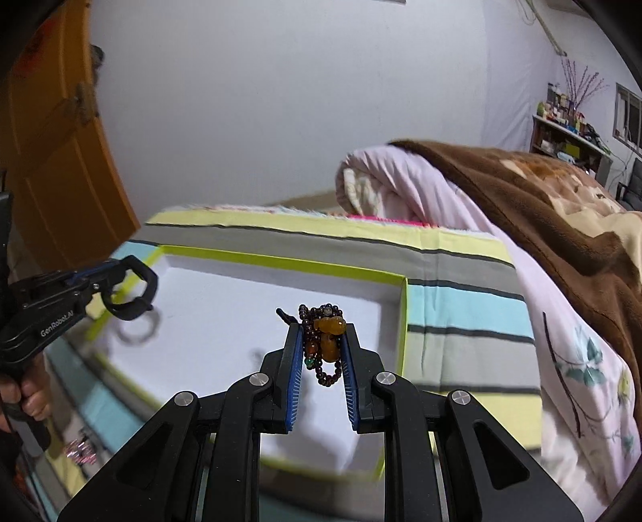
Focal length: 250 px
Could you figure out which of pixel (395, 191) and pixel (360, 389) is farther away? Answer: The more distant is pixel (395, 191).
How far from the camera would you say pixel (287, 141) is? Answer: Roughly 1.074 meters.
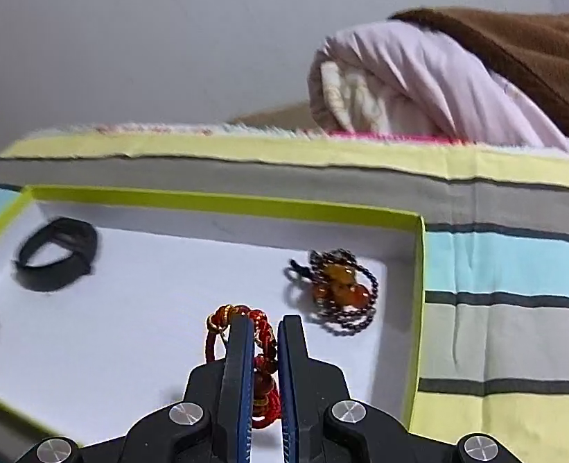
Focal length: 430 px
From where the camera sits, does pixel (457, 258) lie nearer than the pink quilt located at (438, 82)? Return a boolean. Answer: True
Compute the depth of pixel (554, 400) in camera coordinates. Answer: 0.151 meters or so.
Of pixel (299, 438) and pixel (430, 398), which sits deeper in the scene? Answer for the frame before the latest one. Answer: Pixel (299, 438) is more distant.
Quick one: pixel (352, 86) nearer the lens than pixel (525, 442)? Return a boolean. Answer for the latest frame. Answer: False
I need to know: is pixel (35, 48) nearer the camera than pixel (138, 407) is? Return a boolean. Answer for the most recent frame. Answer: False
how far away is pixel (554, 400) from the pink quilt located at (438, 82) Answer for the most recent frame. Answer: About 0.381 meters, straight-line.
